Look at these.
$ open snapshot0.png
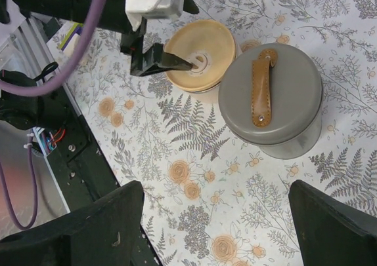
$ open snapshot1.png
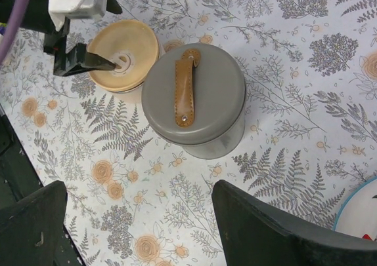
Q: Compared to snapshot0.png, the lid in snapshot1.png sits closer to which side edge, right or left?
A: left
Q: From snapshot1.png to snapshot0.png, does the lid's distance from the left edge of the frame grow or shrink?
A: grow
